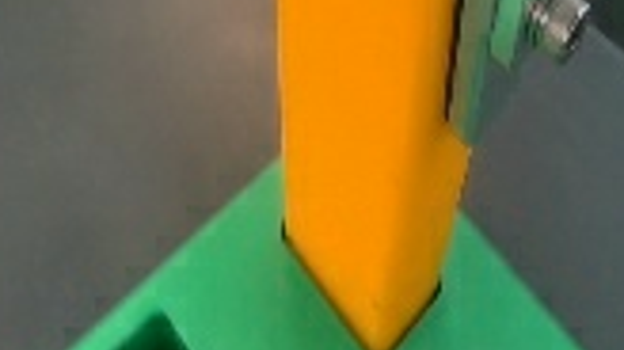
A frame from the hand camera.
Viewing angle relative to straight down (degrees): 32
